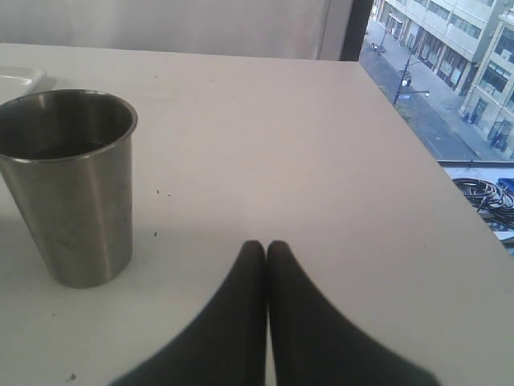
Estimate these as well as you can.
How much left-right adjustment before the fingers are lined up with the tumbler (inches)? 4.4 to the left
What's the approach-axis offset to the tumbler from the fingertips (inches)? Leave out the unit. 4.7
